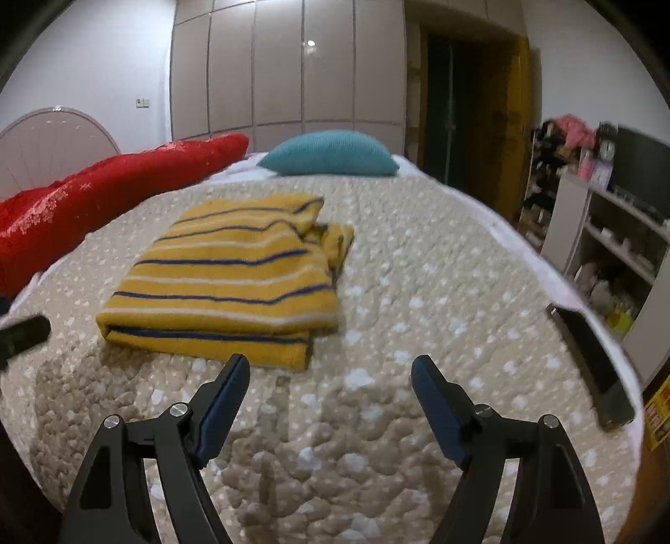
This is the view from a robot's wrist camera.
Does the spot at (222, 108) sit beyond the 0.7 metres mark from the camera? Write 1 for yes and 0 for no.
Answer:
1
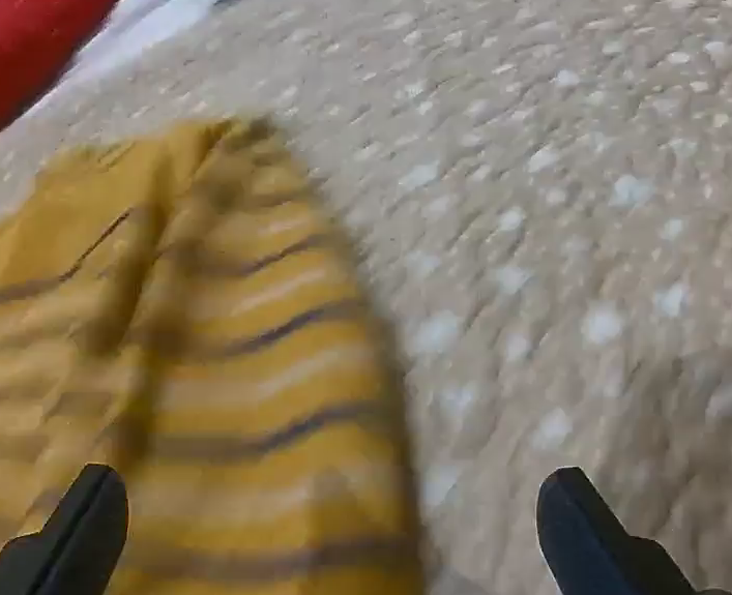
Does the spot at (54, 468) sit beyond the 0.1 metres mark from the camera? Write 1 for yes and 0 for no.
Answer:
1
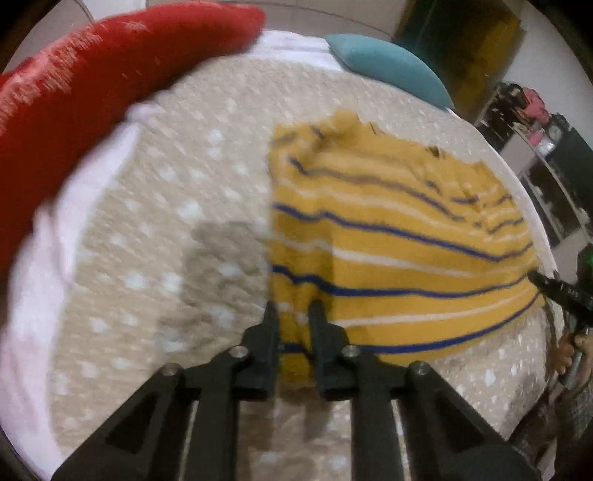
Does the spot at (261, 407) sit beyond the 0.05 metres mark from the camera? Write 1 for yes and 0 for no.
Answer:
1
